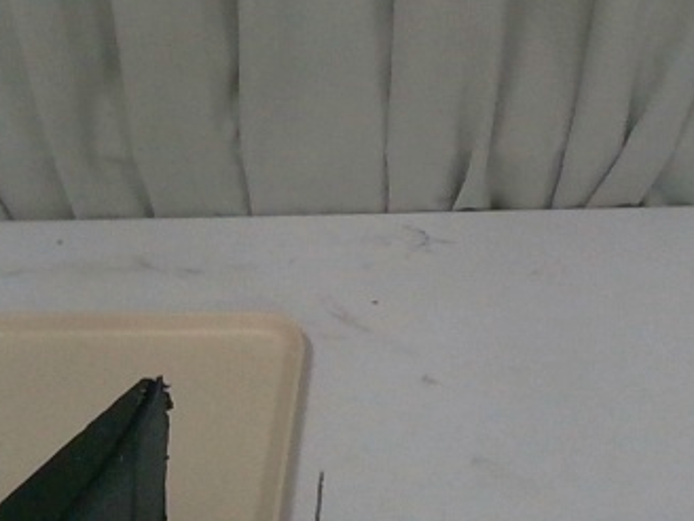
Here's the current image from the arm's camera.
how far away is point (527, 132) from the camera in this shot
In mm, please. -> 576 millimetres
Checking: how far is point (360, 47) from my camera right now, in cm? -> 53.1 centimetres
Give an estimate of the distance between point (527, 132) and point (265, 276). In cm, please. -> 20.6 centimetres
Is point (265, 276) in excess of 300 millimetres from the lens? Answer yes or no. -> yes
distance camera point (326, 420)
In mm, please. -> 468 millimetres
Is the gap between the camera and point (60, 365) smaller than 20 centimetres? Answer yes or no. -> no
